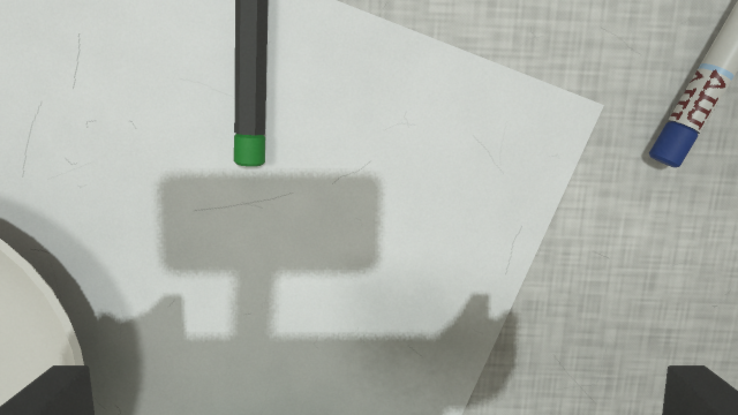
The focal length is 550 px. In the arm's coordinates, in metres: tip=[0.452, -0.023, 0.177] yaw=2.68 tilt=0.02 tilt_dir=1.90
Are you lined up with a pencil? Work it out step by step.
Pencil: at (250, 82)
Going straight down, the gripper lands at: (370, 243)
Offset right in the image ~ -0.039 m
Offset up in the image ~ 0.059 m
Image right, in the arm's axes = (cos(yaw), sin(yaw)) = (cos(2.68), sin(2.68)) = (-0.895, 0.445)
Image up, in the arm's axes = (-sin(yaw), cos(yaw)) = (-0.445, -0.895)
Move = offset right * image right + offset up * image up = -0.039 * (-0.895, 0.445) + 0.059 * (-0.445, -0.895) = (0.009, -0.070) m
New position = tip + move = (0.452, -0.023) + (0.009, -0.070) = (0.461, -0.093) m
Distance to move = sqrt(0.009**2 + (-0.070)**2) = 0.071 m
Lined up (within 0.02 m)? 0.071 >= 0.02, so no
